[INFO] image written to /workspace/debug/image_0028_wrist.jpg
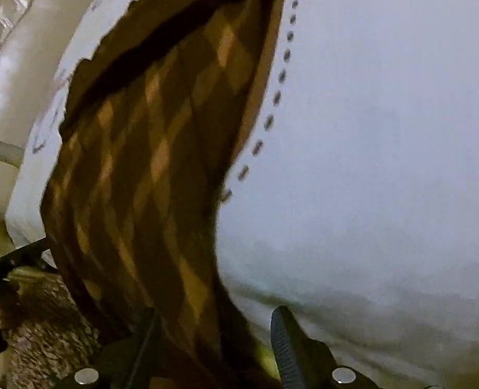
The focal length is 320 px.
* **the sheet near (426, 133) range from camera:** 8.2 cm.
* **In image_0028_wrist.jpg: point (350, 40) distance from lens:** 11.2 cm.
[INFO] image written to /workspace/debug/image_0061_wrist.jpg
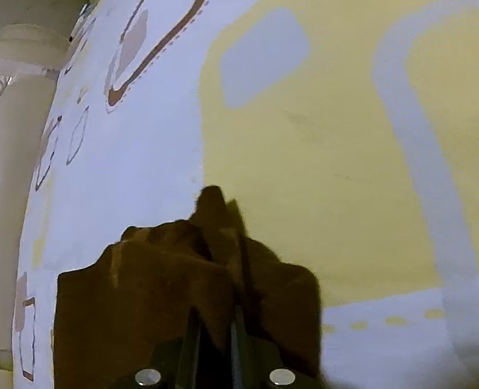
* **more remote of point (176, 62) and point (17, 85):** Point (17, 85).
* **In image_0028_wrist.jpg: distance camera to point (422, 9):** 9.1 cm.
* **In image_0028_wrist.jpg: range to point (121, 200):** 19.9 cm.
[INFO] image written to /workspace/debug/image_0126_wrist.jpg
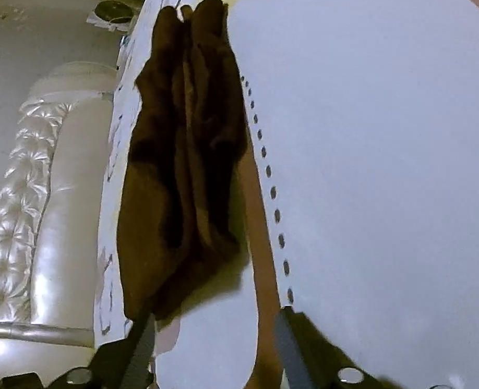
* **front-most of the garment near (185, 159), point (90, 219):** The garment near (185, 159).
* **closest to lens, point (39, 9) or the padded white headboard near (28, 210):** The padded white headboard near (28, 210).
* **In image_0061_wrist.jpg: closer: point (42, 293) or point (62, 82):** Point (42, 293).
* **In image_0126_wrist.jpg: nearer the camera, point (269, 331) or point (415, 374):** Point (415, 374).
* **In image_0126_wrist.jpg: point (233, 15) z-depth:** 22.9 cm.
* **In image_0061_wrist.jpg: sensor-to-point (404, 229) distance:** 9.7 cm.
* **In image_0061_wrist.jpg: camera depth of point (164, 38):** 31.6 cm.
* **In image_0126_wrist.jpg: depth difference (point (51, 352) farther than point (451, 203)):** 78.6 cm.
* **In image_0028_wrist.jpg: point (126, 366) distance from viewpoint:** 7.4 cm.
